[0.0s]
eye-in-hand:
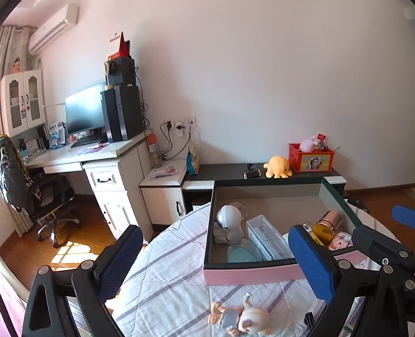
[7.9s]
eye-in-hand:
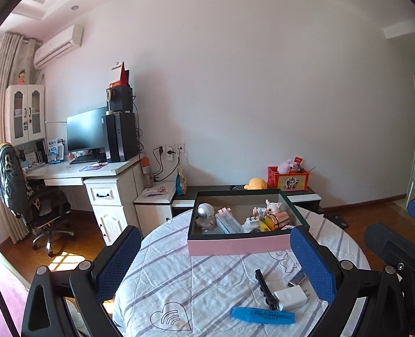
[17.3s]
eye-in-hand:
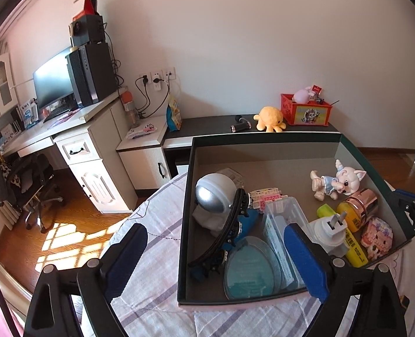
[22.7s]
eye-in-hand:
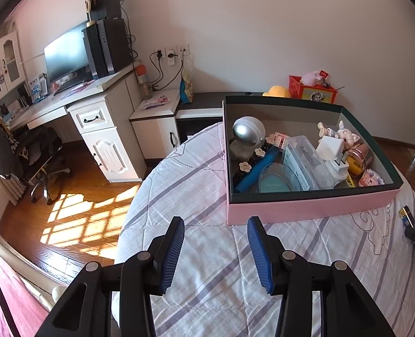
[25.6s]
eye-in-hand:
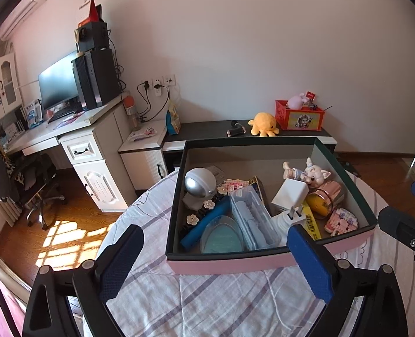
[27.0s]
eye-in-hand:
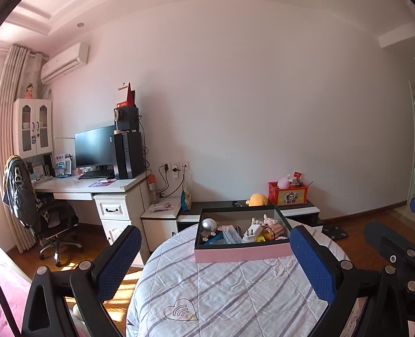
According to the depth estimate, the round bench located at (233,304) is 28.7 cm from the camera.
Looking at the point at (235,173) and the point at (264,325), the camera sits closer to the point at (264,325).
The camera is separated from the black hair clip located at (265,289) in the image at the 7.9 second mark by 25.1 cm.
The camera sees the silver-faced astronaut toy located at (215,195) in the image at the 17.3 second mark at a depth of 17.6 cm.
